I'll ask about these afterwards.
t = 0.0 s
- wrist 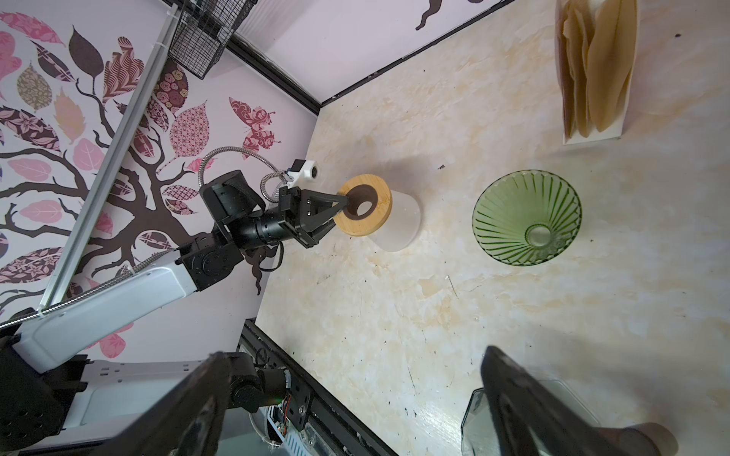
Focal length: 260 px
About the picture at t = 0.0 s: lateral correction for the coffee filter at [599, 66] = Right.
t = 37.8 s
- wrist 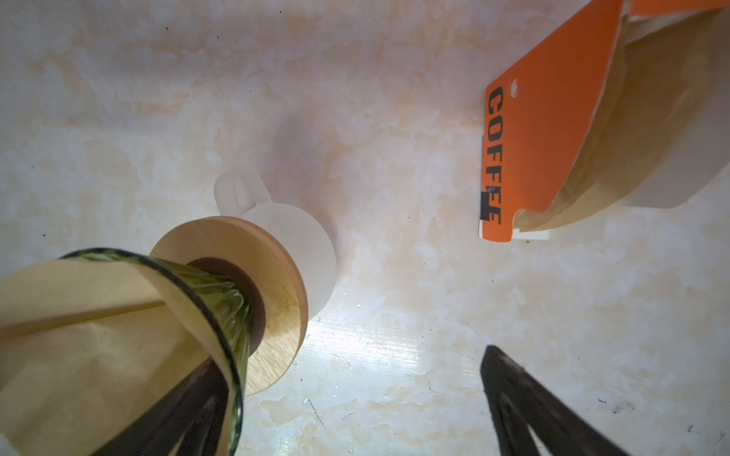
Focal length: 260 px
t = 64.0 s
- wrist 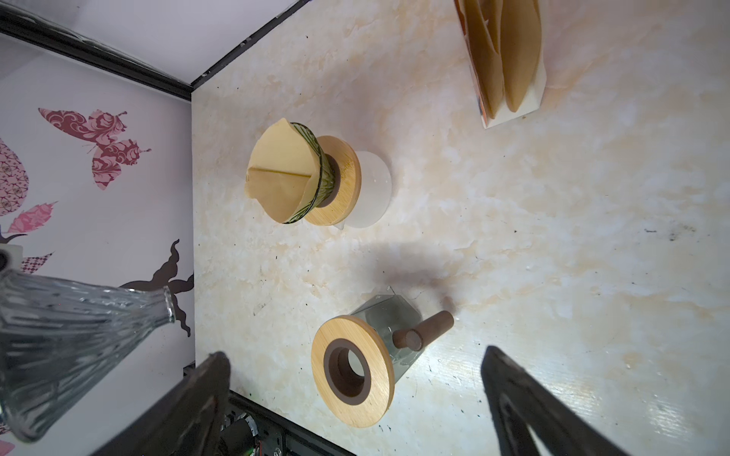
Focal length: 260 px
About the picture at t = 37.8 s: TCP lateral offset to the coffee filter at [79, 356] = Left: 11 centimetres.
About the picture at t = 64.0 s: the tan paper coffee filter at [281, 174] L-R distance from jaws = Left: 8 centimetres.
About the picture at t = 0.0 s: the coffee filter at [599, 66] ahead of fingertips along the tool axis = 23 centimetres.
